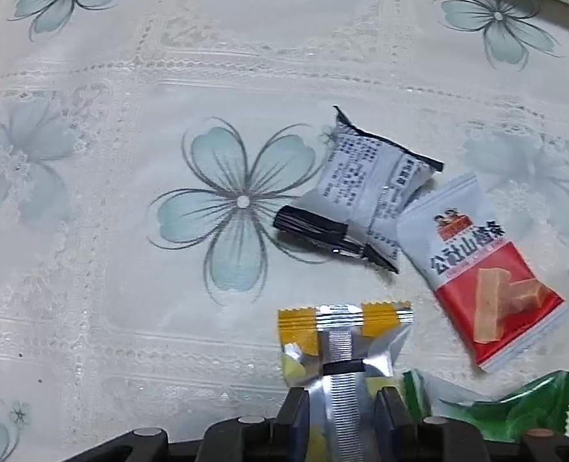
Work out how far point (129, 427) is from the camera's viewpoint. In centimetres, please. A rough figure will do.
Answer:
17cm, roughly.
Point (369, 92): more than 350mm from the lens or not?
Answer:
no
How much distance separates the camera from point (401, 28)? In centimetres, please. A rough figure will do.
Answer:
23cm, roughly.
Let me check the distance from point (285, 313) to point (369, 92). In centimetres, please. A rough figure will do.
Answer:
11cm or so.
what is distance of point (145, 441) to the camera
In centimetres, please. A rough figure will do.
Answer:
I'd say 9cm.
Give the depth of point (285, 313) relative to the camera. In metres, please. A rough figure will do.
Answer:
Estimated at 0.18m.
